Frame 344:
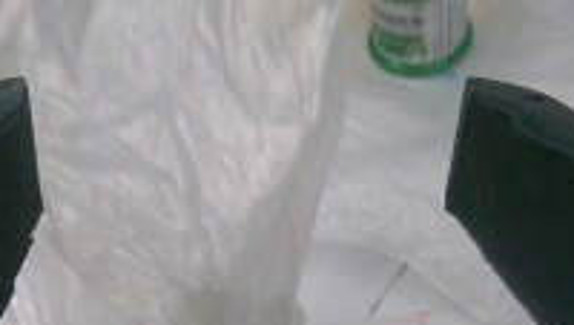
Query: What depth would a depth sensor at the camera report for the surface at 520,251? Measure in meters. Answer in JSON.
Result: {"estimate_m": 0.098}
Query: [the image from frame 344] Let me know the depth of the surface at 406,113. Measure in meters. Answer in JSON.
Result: {"estimate_m": 0.236}
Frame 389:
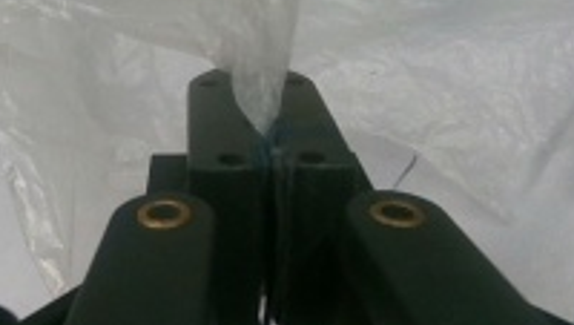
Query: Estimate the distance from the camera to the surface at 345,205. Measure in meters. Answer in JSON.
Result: {"estimate_m": 0.087}
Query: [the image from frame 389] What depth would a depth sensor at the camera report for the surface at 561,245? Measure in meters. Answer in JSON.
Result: {"estimate_m": 0.161}
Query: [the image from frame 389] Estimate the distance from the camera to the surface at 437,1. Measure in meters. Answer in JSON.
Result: {"estimate_m": 0.201}
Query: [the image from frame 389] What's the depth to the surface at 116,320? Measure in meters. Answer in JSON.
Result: {"estimate_m": 0.061}
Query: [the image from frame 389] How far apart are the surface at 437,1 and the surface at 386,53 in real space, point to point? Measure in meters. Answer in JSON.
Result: {"estimate_m": 0.024}
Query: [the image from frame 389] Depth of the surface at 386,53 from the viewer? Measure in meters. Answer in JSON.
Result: {"estimate_m": 0.196}
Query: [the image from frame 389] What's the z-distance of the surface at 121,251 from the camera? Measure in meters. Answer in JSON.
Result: {"estimate_m": 0.073}
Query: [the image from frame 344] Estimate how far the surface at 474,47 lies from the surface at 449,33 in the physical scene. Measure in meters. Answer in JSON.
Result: {"estimate_m": 0.020}
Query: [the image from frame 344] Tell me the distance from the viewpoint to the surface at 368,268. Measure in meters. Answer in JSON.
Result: {"estimate_m": 0.204}
